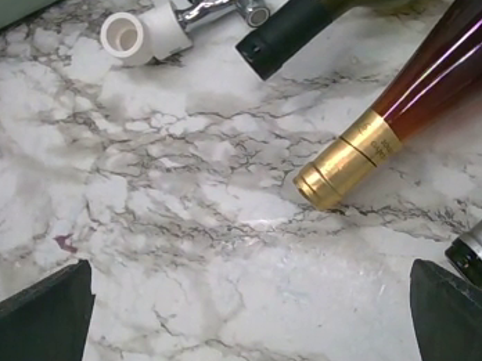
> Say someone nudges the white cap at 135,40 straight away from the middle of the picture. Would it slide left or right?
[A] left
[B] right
[A]
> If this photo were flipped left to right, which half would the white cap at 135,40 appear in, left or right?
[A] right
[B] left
[A]
